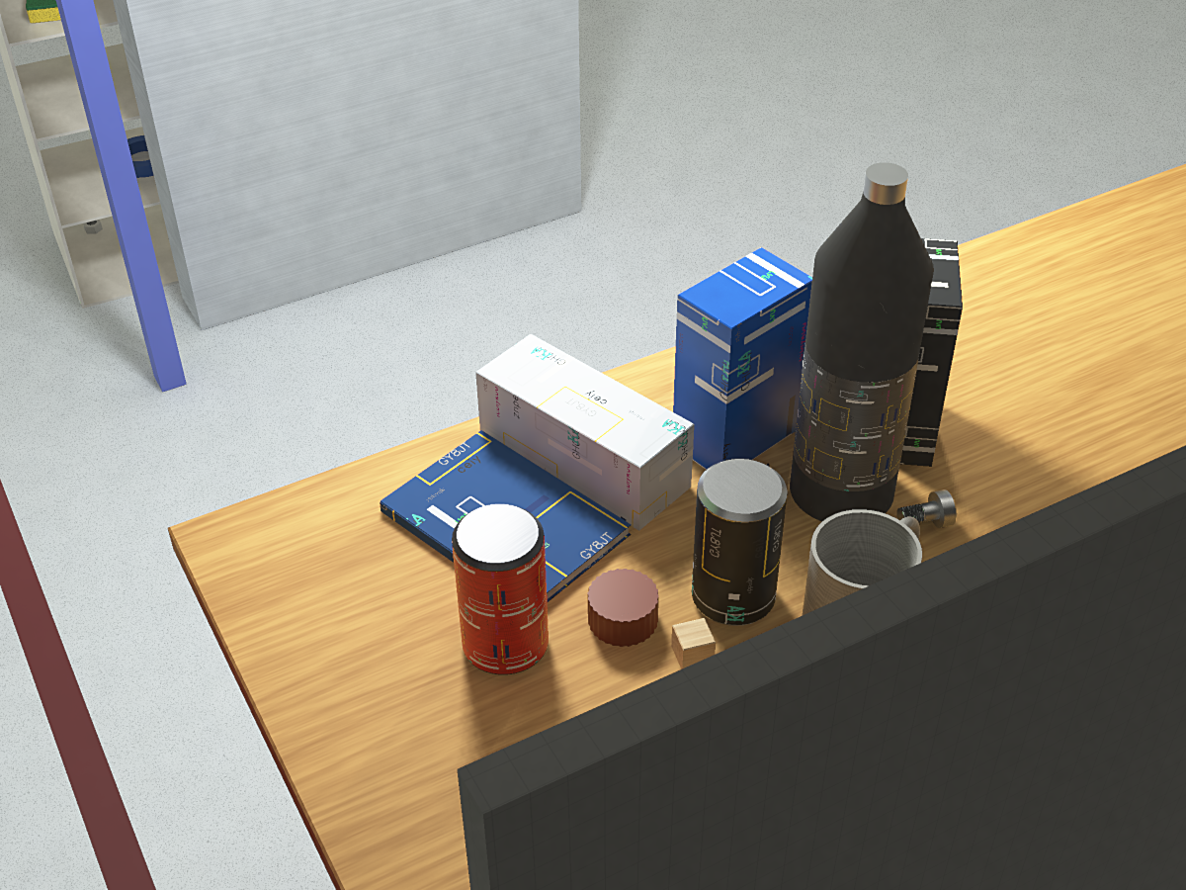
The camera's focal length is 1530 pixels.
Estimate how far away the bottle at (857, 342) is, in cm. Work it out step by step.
True size ≈ 8.5 cm
Endpoints: (807, 334), (919, 352)
Apparent size = √((919 - 807)² + (352 - 334)²) = 113 px
Depth = focal length · true size / apparent size = 1530 · 8.5 / 113 = 115.1 cm
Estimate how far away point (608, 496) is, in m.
1.26
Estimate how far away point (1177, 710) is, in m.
0.74
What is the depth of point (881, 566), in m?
1.16
